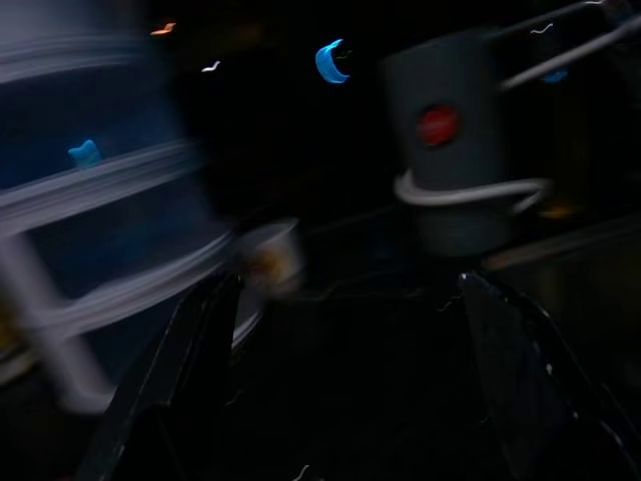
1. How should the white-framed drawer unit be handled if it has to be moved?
Keep it upright and the drawers shut
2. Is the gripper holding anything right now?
No, there is nothing visible between its open fingers.
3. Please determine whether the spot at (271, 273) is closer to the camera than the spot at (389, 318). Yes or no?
no
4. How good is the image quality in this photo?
Very dark and motion-blurred
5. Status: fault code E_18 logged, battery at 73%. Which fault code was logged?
E_18
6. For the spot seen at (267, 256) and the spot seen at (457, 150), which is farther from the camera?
the spot seen at (267, 256)
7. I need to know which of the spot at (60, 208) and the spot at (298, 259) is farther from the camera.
the spot at (298, 259)
